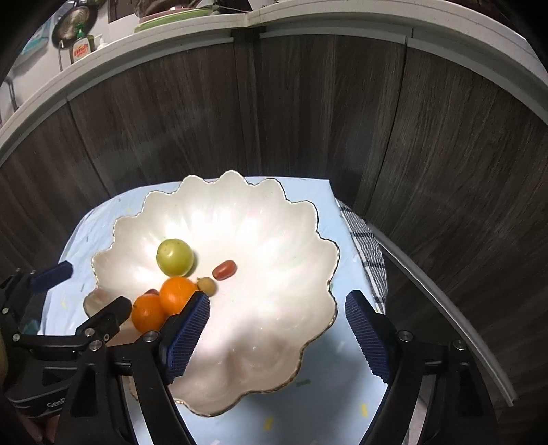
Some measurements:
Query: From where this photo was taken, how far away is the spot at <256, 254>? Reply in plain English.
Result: I'd estimate 26.4 centimetres.
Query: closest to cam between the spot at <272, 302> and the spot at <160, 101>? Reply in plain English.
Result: The nearer one is the spot at <272, 302>.
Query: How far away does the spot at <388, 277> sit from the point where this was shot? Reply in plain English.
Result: I'd say 37.3 centimetres.
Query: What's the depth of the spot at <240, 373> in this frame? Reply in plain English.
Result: Approximately 15.9 centimetres.
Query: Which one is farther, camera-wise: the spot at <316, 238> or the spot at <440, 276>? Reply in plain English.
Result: The spot at <440, 276> is further.
